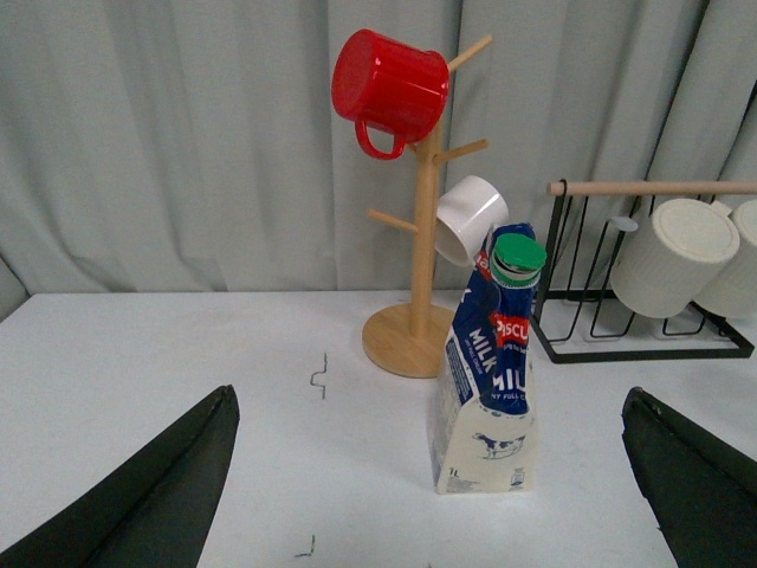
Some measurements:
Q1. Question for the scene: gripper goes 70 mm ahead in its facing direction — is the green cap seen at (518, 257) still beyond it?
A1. Yes.

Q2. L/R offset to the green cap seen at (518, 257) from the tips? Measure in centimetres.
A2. 7.0 cm to the right.

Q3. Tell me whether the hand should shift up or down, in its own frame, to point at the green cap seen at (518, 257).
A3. Down.

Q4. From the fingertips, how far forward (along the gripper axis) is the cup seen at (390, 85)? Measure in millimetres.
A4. 292 mm.

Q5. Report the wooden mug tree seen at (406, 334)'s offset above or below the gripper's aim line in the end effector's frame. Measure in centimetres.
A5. 22.9 cm down.

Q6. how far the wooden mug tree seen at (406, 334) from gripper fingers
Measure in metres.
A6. 0.414 m.

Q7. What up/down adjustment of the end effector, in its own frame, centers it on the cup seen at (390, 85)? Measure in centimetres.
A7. 2.8 cm up.

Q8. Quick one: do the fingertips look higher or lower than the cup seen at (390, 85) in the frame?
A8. Lower.

